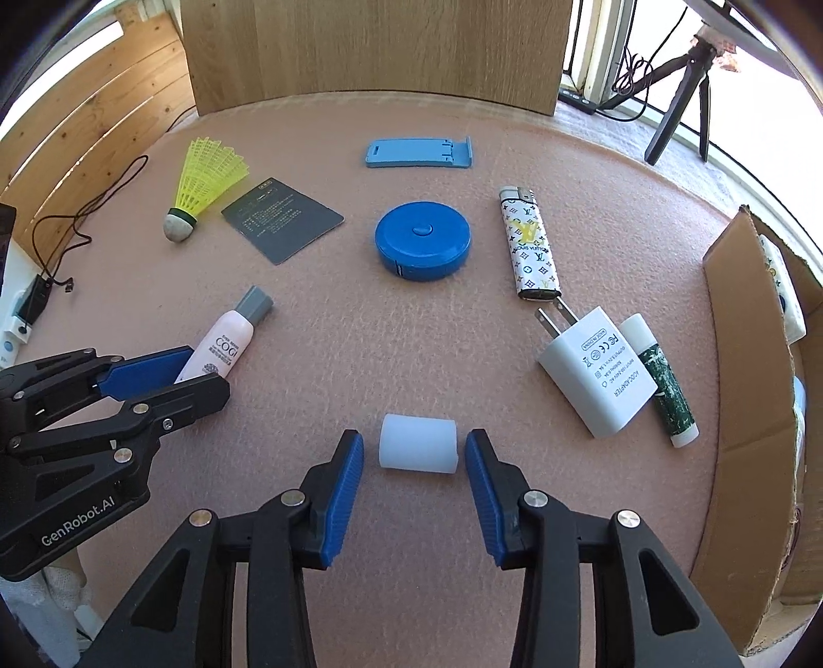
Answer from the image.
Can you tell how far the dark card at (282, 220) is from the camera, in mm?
183 millimetres

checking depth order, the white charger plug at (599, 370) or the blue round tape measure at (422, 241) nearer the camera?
the white charger plug

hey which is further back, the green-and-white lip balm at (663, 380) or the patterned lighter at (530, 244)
the patterned lighter

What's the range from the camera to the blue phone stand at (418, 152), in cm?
19.9 centimetres

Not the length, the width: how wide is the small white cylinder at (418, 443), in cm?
3.0 centimetres

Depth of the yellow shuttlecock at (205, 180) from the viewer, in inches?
6.8 inches

